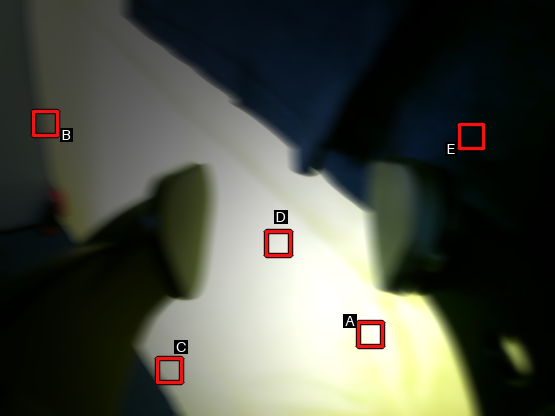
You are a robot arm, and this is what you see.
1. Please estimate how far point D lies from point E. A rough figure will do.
about 6 inches
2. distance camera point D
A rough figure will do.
about 10 inches
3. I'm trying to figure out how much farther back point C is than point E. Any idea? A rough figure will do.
about 19 inches
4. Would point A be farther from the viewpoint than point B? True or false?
false
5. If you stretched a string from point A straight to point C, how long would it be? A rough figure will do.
about 21 inches
